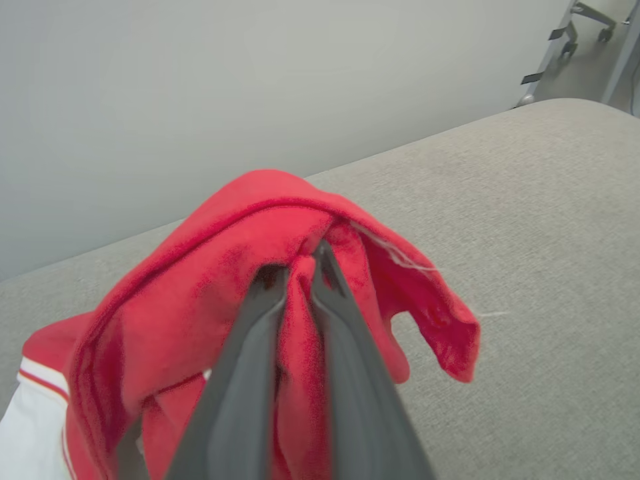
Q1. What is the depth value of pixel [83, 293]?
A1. 0.268 meters or so.

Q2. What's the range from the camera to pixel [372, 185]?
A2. About 0.375 meters.

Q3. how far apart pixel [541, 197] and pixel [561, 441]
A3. I'd say 0.239 meters.

